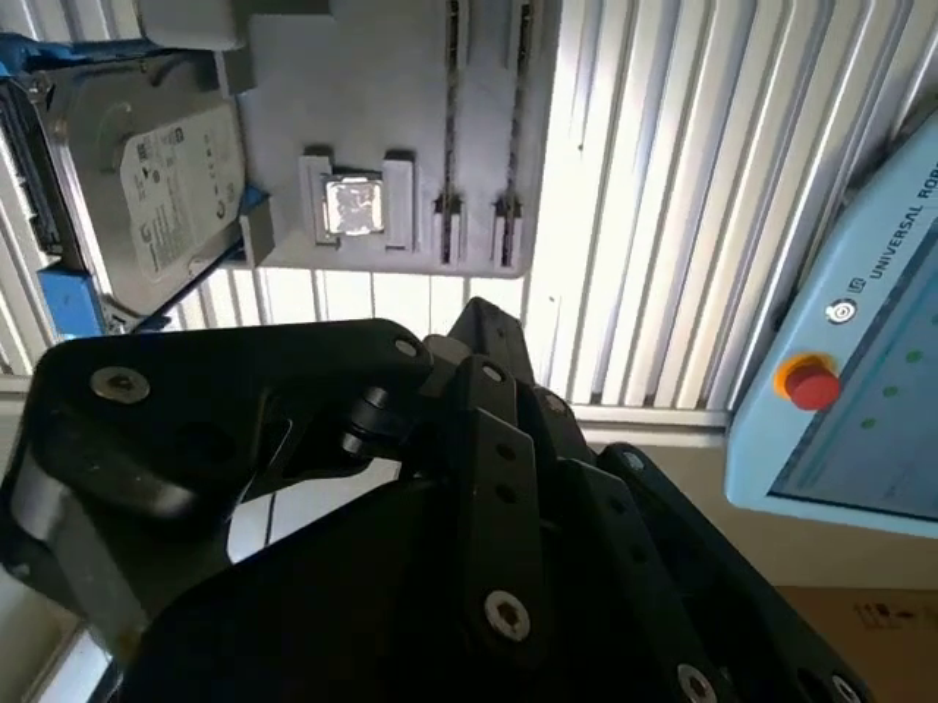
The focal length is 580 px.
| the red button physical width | 3.2 centimetres |
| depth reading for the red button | 35.7 centimetres |
